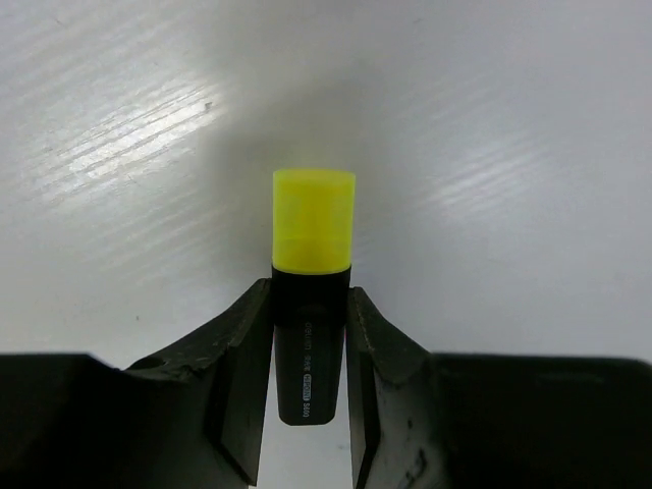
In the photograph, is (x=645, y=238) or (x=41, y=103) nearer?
(x=41, y=103)

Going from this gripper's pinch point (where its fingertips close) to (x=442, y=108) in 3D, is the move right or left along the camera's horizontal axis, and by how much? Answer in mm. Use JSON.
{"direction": "right", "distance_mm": 51}

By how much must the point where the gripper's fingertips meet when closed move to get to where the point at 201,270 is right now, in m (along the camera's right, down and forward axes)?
(-0.044, -0.008, 0.012)

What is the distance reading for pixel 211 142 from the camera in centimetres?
14.4

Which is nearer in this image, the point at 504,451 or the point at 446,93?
the point at 504,451

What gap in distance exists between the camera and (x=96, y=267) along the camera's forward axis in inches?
6.08

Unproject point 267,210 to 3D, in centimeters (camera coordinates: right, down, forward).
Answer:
(-2.3, -1.5, 15.7)

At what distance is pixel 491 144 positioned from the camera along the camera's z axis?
6.39 inches

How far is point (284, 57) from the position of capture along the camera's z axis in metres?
0.138

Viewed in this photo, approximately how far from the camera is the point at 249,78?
5.46 inches

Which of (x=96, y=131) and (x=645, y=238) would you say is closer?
(x=96, y=131)

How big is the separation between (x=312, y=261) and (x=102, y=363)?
9.5 centimetres

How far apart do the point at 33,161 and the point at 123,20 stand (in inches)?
2.26

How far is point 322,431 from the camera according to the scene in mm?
205

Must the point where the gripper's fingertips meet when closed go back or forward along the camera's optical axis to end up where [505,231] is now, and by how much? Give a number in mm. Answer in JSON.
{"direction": "forward", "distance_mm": 29}

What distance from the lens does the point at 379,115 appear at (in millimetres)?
151

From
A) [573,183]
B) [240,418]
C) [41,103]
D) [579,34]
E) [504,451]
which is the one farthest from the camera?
[573,183]

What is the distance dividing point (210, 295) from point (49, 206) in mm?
67

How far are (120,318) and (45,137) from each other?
7.4cm

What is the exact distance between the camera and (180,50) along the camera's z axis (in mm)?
132

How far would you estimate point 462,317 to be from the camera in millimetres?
193

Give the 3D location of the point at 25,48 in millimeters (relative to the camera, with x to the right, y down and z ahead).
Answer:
(-95, -63, 125)

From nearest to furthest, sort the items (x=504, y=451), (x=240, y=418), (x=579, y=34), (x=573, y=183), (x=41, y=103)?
1. (x=504, y=451)
2. (x=240, y=418)
3. (x=41, y=103)
4. (x=579, y=34)
5. (x=573, y=183)

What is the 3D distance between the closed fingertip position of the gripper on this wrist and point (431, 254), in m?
0.061

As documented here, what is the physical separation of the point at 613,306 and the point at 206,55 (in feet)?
0.739

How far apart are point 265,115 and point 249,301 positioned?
6.8cm

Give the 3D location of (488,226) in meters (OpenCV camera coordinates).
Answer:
(0.072, -0.009, 0.176)
